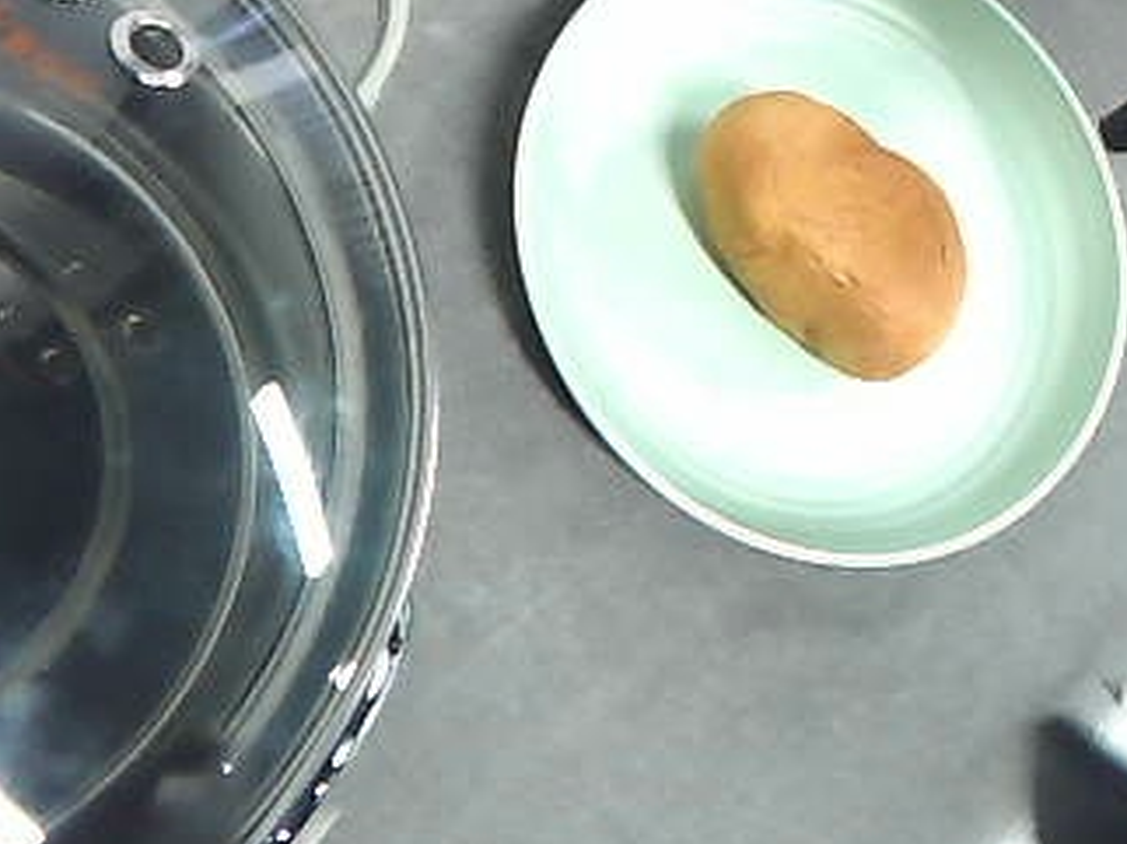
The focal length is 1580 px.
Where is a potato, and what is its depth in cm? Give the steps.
Pixel: (831, 229)
Edges: (704, 138), (951, 323)
Apparent size = sqrt((951 - 704)^2 + (323 - 138)^2) = 309 px
Real size: about 9.3 cm
Distance = focal length * real size / apparent size = 1580 * 9.3 / 309 = 47.6 cm
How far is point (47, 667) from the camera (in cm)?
37.3
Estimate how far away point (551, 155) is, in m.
0.475
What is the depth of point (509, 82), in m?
0.485
